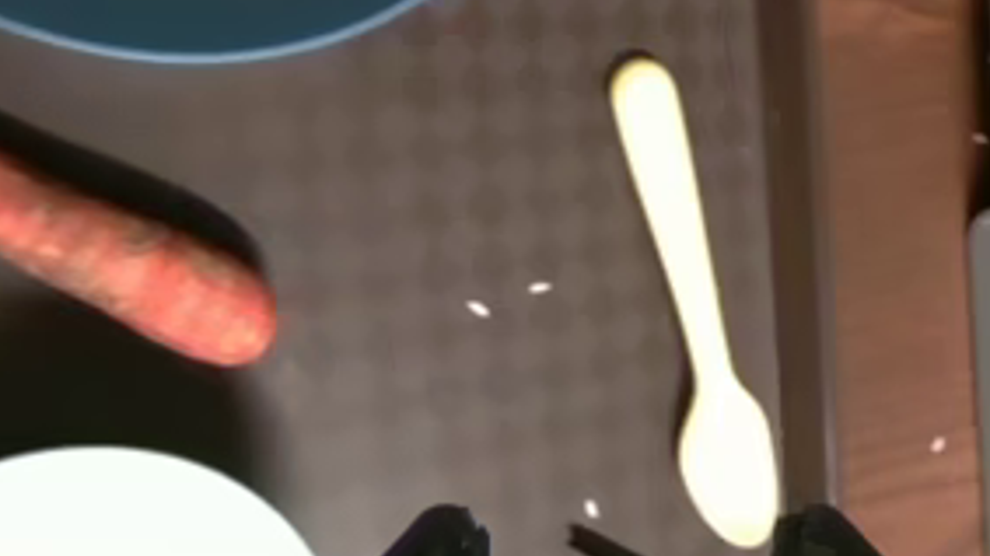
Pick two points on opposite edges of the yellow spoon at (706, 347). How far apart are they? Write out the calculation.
True span: about 16.1 cm
Endpoints: (653, 61), (743, 546)
Span in the image = sqrt((743 - 653)^2 + (546 - 61)^2) = 493 px
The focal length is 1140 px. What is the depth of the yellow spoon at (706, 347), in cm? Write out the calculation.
Depth = focal length * true span / span in the image = 1140 * 16.1 / 493 = 37.2 cm
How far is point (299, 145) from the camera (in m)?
0.309
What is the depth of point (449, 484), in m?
0.331
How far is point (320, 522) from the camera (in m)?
0.313
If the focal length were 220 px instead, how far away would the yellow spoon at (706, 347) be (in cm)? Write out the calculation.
Depth = focal length * true span / span in the image = 220 * 16.1 / 493 = 7.2 cm
